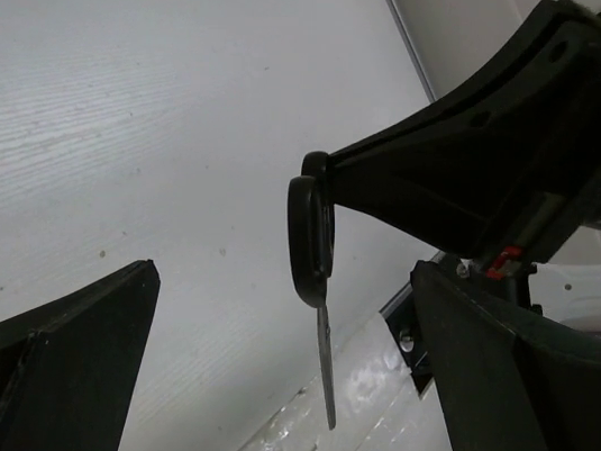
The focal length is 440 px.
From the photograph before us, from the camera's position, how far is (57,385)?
90mm

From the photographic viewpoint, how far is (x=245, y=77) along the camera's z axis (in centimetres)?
47.3

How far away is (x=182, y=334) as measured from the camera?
374mm

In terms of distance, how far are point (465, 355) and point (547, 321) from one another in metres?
0.021

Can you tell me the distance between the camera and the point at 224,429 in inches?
15.03

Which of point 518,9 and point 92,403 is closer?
point 92,403

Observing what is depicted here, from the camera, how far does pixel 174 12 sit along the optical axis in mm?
430

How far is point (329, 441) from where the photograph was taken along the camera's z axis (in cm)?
44.8

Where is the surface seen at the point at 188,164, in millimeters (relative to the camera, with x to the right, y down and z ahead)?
(-104, -57, 408)

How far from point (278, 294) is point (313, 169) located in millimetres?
280

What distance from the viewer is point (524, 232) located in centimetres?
17.2

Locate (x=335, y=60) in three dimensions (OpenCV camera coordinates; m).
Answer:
(0.046, -0.218, 0.577)

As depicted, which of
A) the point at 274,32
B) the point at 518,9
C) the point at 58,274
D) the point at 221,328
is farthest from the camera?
the point at 518,9

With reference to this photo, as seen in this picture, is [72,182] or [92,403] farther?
[72,182]

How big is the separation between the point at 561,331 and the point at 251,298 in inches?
14.05

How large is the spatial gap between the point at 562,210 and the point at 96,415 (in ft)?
0.549

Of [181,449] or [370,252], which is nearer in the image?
[181,449]

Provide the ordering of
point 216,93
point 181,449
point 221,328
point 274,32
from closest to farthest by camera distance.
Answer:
point 181,449, point 221,328, point 216,93, point 274,32

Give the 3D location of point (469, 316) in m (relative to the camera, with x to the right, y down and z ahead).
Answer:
(0.040, 0.021, 0.103)

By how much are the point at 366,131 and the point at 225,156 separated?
9.12 inches

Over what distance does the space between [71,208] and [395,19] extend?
581 millimetres

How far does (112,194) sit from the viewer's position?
0.359m

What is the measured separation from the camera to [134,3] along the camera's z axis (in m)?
0.404
